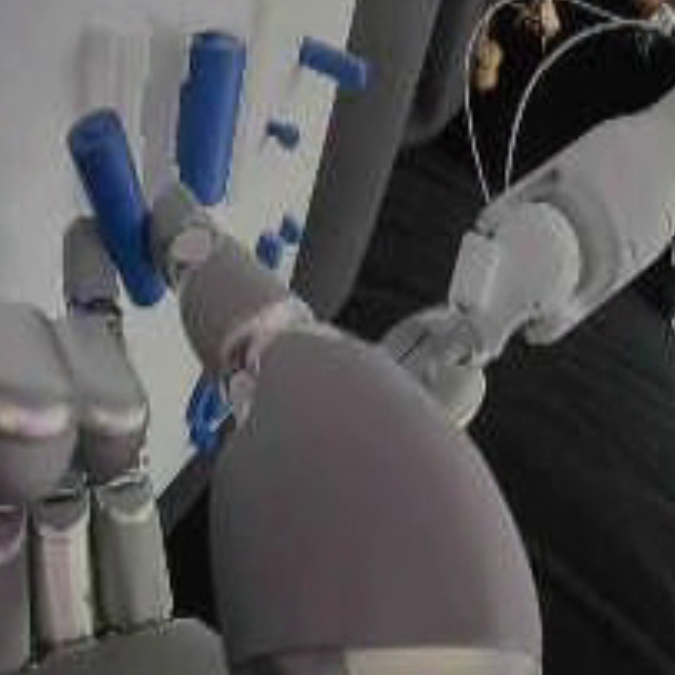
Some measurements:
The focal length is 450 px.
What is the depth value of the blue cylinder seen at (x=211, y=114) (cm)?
Roughly 16.9 centimeters.
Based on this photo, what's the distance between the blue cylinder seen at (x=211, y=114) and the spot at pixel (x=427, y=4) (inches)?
Looks like 21.6 inches.
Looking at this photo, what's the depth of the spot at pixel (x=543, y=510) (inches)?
Its depth is about 49.5 inches.
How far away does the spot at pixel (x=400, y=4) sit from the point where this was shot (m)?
It's about 0.472 meters away.
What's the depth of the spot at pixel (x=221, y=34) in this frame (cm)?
I'd say 16.6 centimeters.
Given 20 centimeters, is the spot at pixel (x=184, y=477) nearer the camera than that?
no
